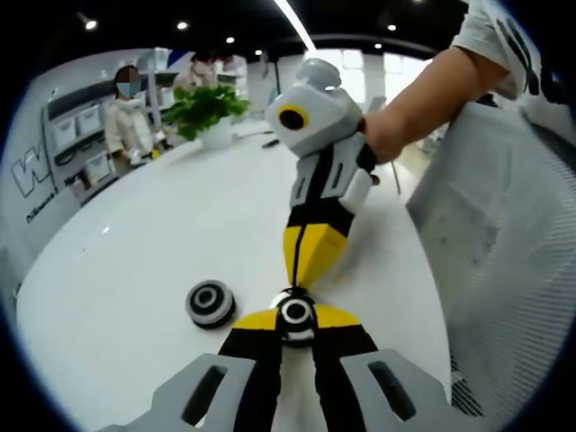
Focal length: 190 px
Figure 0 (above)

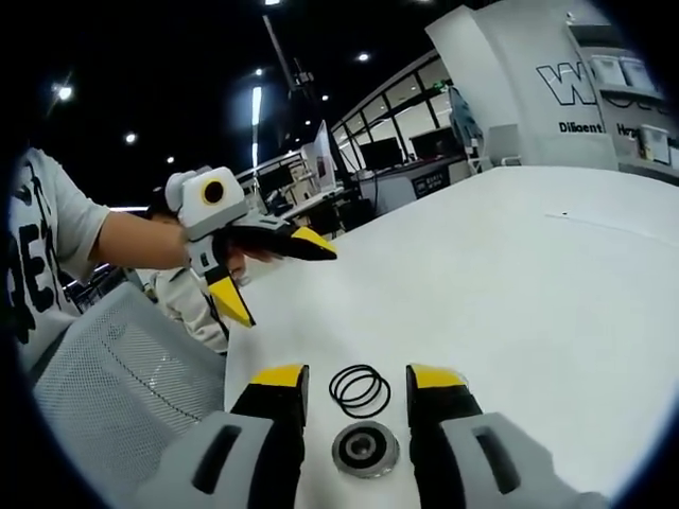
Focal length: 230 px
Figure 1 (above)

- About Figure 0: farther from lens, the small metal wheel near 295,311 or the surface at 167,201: The surface at 167,201
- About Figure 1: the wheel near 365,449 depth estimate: 10.2 cm
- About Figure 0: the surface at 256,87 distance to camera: 380.3 cm
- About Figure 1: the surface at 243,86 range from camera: 216.4 cm
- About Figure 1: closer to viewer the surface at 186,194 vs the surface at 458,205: The surface at 186,194
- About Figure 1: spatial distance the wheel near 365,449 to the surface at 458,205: 56.4 cm
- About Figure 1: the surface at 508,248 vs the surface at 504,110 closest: The surface at 508,248
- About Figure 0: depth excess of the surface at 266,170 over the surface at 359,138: 26.8 cm
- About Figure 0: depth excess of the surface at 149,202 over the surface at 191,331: 23.3 cm
